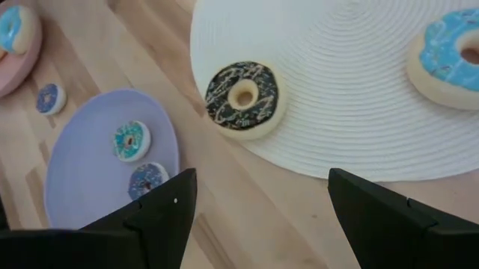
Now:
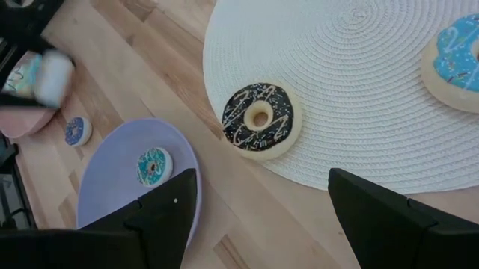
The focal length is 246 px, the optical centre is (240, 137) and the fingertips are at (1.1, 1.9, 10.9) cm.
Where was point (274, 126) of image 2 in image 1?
[258, 106]
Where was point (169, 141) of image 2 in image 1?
[148, 114]
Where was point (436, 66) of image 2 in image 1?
[421, 58]
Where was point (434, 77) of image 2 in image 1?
[418, 69]
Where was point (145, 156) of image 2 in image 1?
[122, 129]
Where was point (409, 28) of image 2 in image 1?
[399, 18]
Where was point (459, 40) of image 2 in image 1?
[445, 34]
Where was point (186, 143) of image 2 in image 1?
[166, 117]
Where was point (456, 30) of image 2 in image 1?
[444, 23]
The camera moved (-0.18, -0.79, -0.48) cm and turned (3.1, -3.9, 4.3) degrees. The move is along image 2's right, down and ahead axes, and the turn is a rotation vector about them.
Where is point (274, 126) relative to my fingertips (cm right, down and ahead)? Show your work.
In image 1: (258, 106)
Lens distortion: small
With the camera's turn undone = (258, 106) rotated by (-3.1, 3.9, -4.3) degrees = (273, 117)
Parallax in y = 117 - 126 = -9 px, too small to triangulate
Depth by eye: about 22.9 cm
Right of the camera = (x - centre x) * depth / focal length = (274 - 240) * 22.9 / 246 = 3.2 cm
Down from the camera = (y - centre y) * depth / focal length = (126 - 137) * 22.9 / 246 = -1.0 cm
Offset = (right, down, depth) - fingertips = (3.2, -1.0, 22.9) - (1.1, 1.9, 10.9) = (2.1, -2.9, 12.0) cm
Between the fingers? no
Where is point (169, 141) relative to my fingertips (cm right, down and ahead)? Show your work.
In image 1: (148, 114)
Lens distortion: small
With the camera's turn undone = (148, 114) rotated by (-3.1, 3.9, -4.3) degrees = (166, 134)
Parallax in y = 134 - 141 = -7 px, too small to triangulate
Depth by eye: about 30.8 cm
Right of the camera = (x - centre x) * depth / focal length = (169 - 240) * 30.8 / 246 = -8.9 cm
Down from the camera = (y - centre y) * depth / focal length = (141 - 137) * 30.8 / 246 = 0.5 cm
Offset = (right, down, depth) - fingertips = (-8.9, 0.5, 30.8) - (1.1, 1.9, 10.9) = (-10.0, -1.4, 19.9) cm
Between the fingers? no
